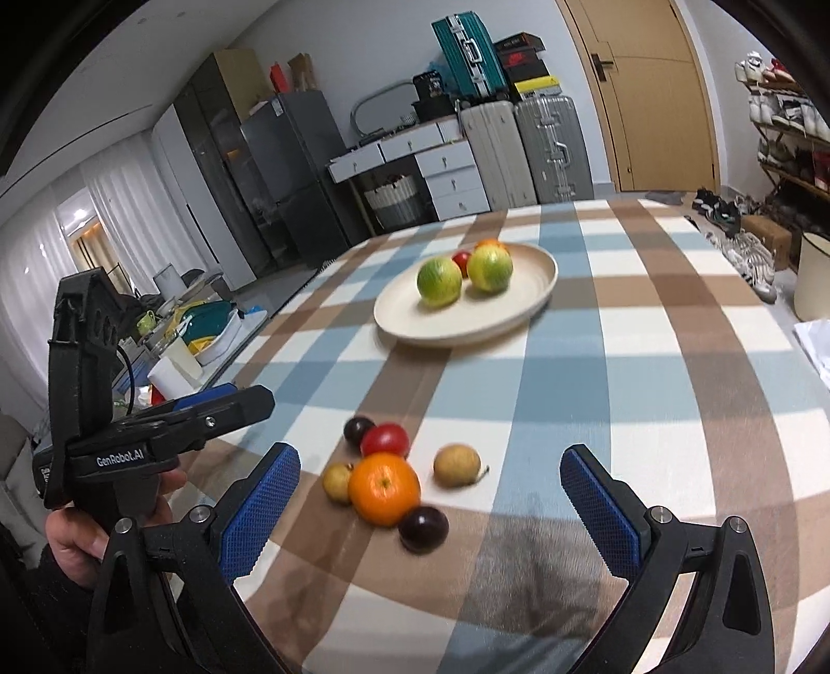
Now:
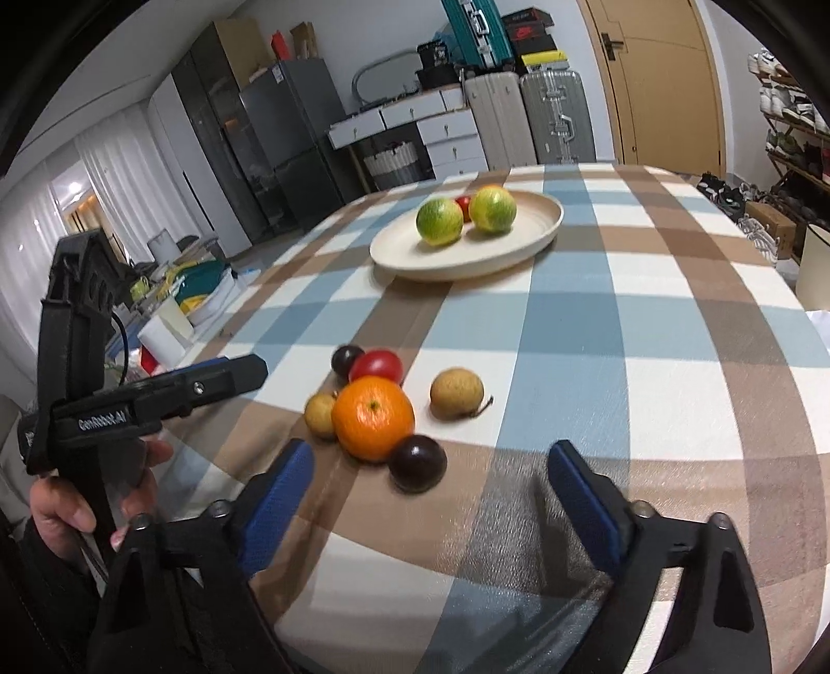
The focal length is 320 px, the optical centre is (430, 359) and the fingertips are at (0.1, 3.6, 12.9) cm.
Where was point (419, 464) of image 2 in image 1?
[425, 530]
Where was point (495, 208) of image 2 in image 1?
[491, 268]
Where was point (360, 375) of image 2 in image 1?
[371, 451]
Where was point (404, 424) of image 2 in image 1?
[412, 496]
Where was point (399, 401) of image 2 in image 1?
[406, 475]
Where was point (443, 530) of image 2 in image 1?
[446, 583]
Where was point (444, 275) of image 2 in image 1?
[444, 342]
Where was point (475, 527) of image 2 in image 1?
[473, 580]
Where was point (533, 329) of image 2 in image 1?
[527, 397]
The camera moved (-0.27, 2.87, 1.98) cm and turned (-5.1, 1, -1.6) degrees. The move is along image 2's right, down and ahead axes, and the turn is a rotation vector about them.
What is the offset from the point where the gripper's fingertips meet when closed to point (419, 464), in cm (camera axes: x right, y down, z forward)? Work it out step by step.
Same point in image 1: (425, 530)
Lens distortion: too large to triangulate
Depth ~ 13.1 cm
Right of the camera ~ -0.5 cm
Down from the camera ~ 4.5 cm
Offset = (right, down, depth) - fingertips = (-0.5, 4.5, 13.1) - (0.1, 3.6, 12.9) = (-0.6, 0.9, 0.2) cm
If I closed now, would that point be between the fingertips? yes
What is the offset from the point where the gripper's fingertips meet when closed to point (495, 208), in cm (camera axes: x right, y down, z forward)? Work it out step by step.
Same point in image 1: (491, 268)
Lens distortion: too large to triangulate
Depth ~ 27.2 cm
Right of the camera ~ 6.1 cm
Down from the camera ~ -14.2 cm
Offset = (right, down, depth) - fingertips = (6.1, -14.2, 27.2) - (0.1, 3.6, 12.9) = (6.0, -17.8, 14.3) cm
If I closed now, would that point be between the fingertips? no
